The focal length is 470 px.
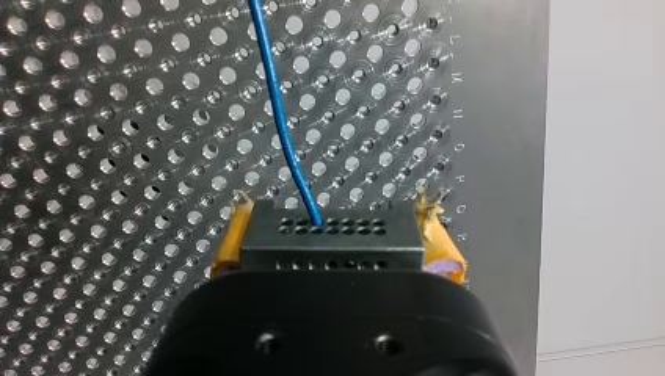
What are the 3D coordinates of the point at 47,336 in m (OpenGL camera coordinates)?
(-0.215, -0.101, -0.355)

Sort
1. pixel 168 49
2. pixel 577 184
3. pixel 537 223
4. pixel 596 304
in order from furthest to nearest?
pixel 596 304 → pixel 577 184 → pixel 537 223 → pixel 168 49

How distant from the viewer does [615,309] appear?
3.872ft

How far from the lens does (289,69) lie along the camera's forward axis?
0.931 feet

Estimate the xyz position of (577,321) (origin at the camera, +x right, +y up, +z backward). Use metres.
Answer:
(0.612, -0.304, -1.192)

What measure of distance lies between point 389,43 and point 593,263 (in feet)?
3.47

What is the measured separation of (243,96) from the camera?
0.949 ft

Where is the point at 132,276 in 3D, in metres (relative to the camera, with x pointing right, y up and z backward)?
(-0.144, -0.054, -0.337)

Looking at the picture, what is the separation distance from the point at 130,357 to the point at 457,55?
31.9 centimetres

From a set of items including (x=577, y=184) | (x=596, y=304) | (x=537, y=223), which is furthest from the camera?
(x=596, y=304)

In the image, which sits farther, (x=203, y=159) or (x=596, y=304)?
(x=596, y=304)

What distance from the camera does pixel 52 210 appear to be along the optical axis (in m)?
0.32

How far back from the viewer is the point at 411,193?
1.043 ft

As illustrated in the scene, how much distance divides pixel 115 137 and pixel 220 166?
67 millimetres

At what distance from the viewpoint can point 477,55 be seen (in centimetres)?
28.3

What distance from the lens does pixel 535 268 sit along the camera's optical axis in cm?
34.4

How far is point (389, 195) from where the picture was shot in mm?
318

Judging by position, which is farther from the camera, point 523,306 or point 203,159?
point 523,306

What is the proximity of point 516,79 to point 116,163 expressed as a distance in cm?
25.6

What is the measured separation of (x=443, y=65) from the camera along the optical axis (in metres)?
0.28

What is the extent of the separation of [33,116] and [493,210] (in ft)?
0.99

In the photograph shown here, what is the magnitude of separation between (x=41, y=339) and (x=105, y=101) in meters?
0.20

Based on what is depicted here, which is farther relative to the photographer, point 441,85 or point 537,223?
point 537,223
